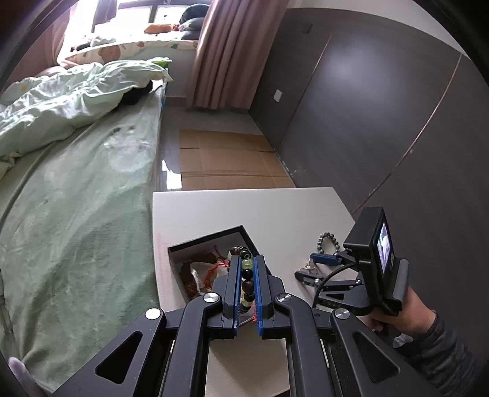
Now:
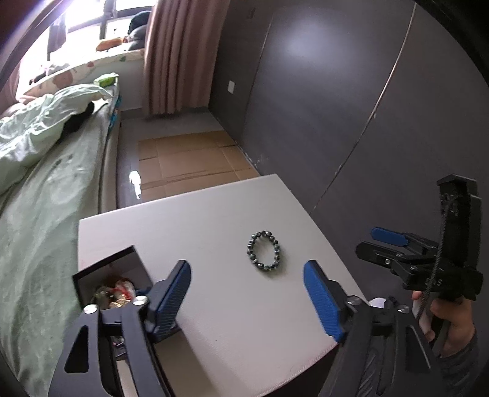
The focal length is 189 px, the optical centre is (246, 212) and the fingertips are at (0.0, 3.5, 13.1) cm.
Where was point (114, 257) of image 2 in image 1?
[218, 234]
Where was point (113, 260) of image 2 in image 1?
[216, 237]
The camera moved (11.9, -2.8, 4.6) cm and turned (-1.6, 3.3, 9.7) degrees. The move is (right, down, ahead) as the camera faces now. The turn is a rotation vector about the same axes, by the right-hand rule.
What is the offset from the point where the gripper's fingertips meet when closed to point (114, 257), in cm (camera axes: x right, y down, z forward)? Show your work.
Same point in image 1: (218, 234)
Lens distortion: too large to triangulate
Depth: about 18.5 cm
Right of the camera: about -16.2 cm
Down from the camera: about 5.5 cm
From the fingertips = (right, down, depth) - fingertips = (-16.2, 5.5, 18.5) - (0.0, 3.5, 13.1) = (-16.2, 2.0, 5.4) cm
Would closing now pinch that exact spot? no
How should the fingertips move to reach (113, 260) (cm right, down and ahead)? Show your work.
Same point in image 1: (216, 237)
Lens distortion: too large to triangulate
Depth: about 18.6 cm
Right of the camera: about -16.4 cm
Down from the camera: about 5.9 cm
From the fingertips = (right, down, depth) - fingertips = (-16.4, 5.9, 18.6) - (0.0, 3.5, 13.1) = (-16.4, 2.4, 5.5) cm
Would closing now pinch that exact spot? no
